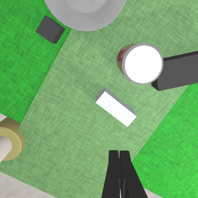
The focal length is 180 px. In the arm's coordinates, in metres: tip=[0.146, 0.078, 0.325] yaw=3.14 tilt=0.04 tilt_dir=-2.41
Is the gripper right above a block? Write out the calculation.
Block: pixel (115, 107)
Spot straight below the gripper: (107, 83)
Gap right in the picture ≈ 0.018 m
Gap up in the picture ≈ -0.041 m
Picture right, in the arm's axes = (cos(yaw), sin(yaw)) = (cos(3.14), sin(3.14)) = (-1.000, 0.002)
Picture up, in the arm's axes = (-sin(yaw), cos(yaw)) = (-0.002, -1.000)
Move = gap right * picture right + gap up * picture up = 0.018 * (-1.000, 0.002) + (-0.041) * (-0.002, -1.000) = (-0.018, 0.041) m
New position = tip + move = (0.146, 0.078) + (-0.018, 0.041) = (0.128, 0.119) m
Length of the move = sqrt((-0.018)^2 + 0.041^2) = 0.045 m
Lined up (within 0.02 m)? 0.045 >= 0.02, so no
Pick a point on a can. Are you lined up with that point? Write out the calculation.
Can: pixel (140, 63)
Spot straight below the gripper: (107, 83)
Gap right in the picture ≈ 0.046 m
Gap up in the picture ≈ 0.056 m
Picture right, in the arm's axes = (cos(yaw), sin(yaw)) = (cos(3.14), sin(3.14)) = (-1.000, 0.002)
Picture up, in the arm's axes = (-sin(yaw), cos(yaw)) = (-0.002, -1.000)
Move = gap right * picture right + gap up * picture up = 0.046 * (-1.000, 0.002) + 0.056 * (-0.002, -1.000) = (-0.046, -0.056) m
New position = tip + move = (0.146, 0.078) + (-0.046, -0.056) = (0.100, 0.022) m
Length of the move = sqrt((-0.046)^2 + (-0.056)^2) = 0.072 m
Lined up (within 0.02 m)? 0.072 >= 0.02, so no
